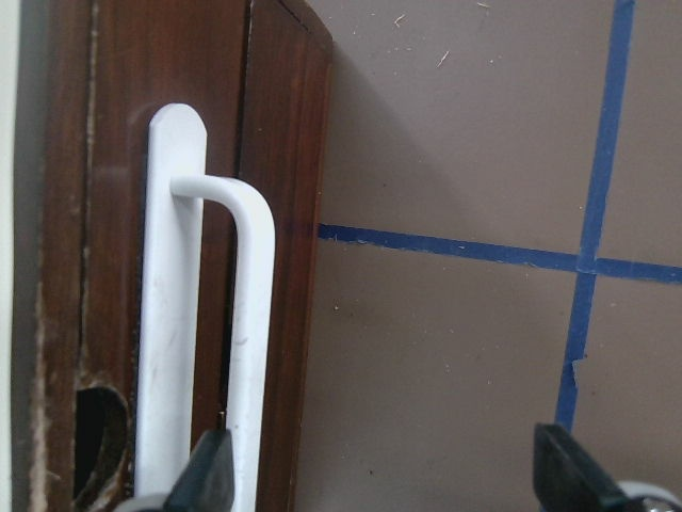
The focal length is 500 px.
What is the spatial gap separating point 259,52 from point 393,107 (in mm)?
114

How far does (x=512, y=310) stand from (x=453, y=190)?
0.256 ft

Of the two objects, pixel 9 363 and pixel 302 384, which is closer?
pixel 9 363

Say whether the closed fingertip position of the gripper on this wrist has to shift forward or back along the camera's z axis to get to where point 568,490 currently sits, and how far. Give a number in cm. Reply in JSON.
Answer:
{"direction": "back", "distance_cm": 3.8}

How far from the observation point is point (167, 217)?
0.501ft

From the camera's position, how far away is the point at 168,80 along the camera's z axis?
15.2 cm

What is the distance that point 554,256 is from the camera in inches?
10.99

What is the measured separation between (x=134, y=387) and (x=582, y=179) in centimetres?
24.4

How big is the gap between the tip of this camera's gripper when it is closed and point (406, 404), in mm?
156

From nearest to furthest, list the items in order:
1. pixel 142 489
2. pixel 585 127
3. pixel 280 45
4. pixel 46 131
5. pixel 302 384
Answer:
pixel 46 131 → pixel 142 489 → pixel 280 45 → pixel 585 127 → pixel 302 384

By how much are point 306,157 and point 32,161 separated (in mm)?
177

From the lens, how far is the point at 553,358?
0.932 ft

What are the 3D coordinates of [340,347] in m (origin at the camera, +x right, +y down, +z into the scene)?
(-0.001, 0.058, 0.319)

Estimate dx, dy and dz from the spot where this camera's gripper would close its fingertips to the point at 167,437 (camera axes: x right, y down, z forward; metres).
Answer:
(-0.072, 0.004, 0.008)

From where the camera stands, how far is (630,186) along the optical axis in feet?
0.872

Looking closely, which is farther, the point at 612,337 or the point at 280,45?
the point at 612,337

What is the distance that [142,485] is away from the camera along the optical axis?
16.1cm

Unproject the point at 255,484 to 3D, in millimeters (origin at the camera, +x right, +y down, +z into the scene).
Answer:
(-30, 77, 168)

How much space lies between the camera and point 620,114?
0.866 feet

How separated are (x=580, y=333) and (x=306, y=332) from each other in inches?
6.38

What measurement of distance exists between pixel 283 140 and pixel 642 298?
0.209m

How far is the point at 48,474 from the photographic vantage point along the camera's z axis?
124mm

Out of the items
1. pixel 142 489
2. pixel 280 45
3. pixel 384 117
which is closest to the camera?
pixel 142 489

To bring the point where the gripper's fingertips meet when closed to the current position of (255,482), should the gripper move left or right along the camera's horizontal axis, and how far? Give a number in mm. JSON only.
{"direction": "left", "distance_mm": 42}

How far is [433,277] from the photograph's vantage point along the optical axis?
29.9 centimetres

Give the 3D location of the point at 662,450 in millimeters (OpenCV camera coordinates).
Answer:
(177, 107, 272)

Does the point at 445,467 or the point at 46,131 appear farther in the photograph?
the point at 445,467
